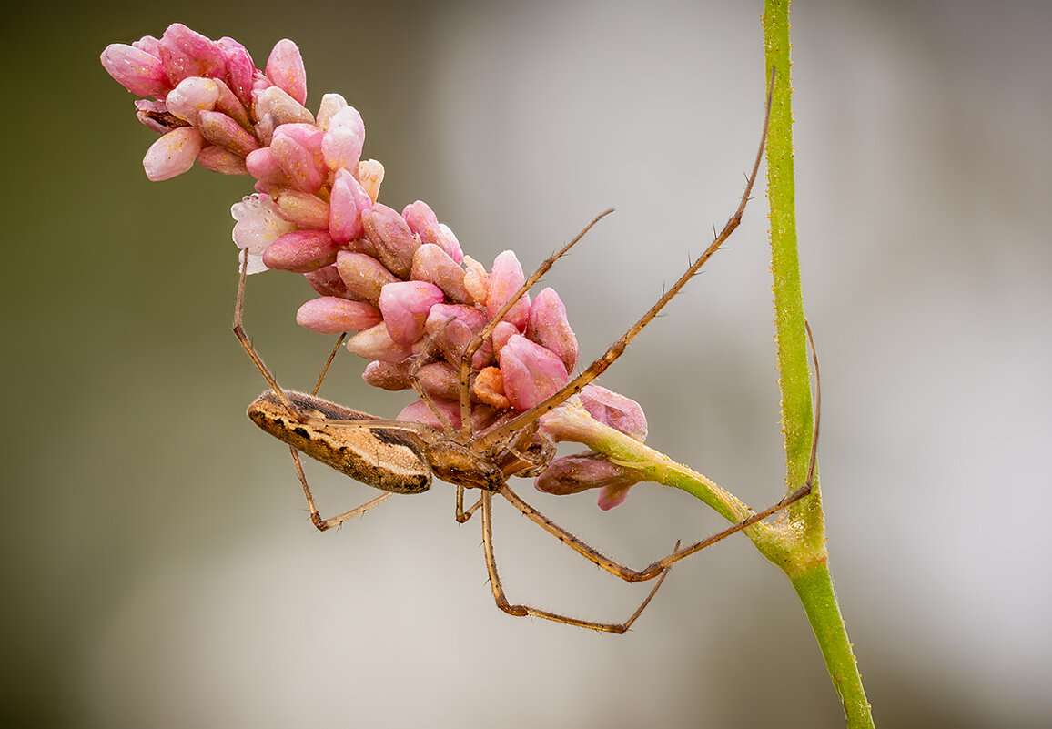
Would you say the tiny flower located at (x=594, y=417) sits under 6 cm away from the camera? Write 1 for yes and 0 for no.
Answer: 1
depth of the pink flower bud located at (x=587, y=478)
Give it in cm. Roughly is fine. Just the number.
Answer: 4
depth from camera for the surface at (x=249, y=104)
Give it in cm. Roughly is fine. Just the number.
Answer: 4
